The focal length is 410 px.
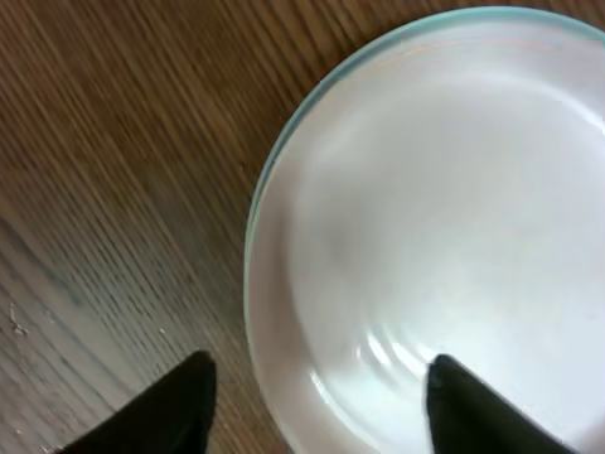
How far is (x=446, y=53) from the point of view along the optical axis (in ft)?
0.497

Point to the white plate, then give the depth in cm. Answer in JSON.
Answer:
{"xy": [485, 216], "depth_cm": 17.7}

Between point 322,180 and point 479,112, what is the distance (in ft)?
0.232

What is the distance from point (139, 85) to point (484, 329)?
0.182m

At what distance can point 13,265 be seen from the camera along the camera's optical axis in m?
0.176

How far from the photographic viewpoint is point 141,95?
0.167 metres

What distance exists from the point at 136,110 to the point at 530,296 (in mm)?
188

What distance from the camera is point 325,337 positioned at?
0.179 meters

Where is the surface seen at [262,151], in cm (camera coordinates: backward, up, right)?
(-17.2, 3.1, -1.6)

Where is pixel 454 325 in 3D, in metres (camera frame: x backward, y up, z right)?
(-0.182, -0.045, 0.069)

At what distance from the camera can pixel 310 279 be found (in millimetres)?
175

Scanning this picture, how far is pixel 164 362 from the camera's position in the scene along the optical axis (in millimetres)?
184

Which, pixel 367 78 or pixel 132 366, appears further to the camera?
pixel 132 366

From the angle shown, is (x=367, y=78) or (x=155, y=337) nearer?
(x=367, y=78)

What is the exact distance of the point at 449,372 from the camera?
0.259 feet

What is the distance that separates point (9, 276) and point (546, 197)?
0.768 feet

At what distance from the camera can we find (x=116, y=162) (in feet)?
0.561
